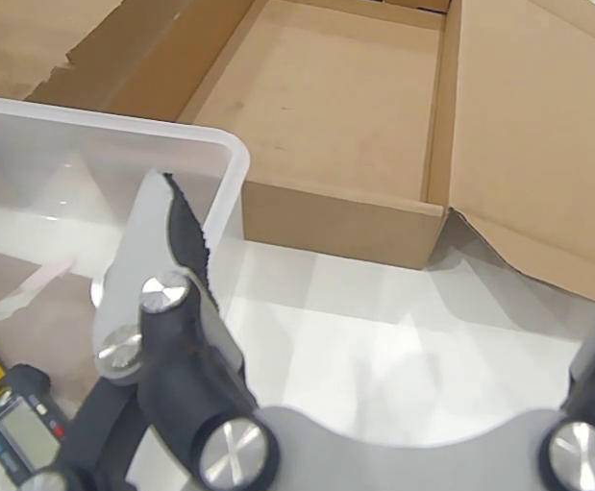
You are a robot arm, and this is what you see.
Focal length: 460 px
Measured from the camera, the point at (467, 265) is 0.305 metres away.
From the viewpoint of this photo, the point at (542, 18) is 0.382 metres away.
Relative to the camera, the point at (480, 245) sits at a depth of 0.311 metres.
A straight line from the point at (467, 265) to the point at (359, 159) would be 0.116 metres long.
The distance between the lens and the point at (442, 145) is 0.304 metres.
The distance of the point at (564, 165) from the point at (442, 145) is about 0.091 metres.
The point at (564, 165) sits 0.292 metres from the camera.
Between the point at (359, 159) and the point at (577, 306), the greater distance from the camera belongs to the point at (359, 159).
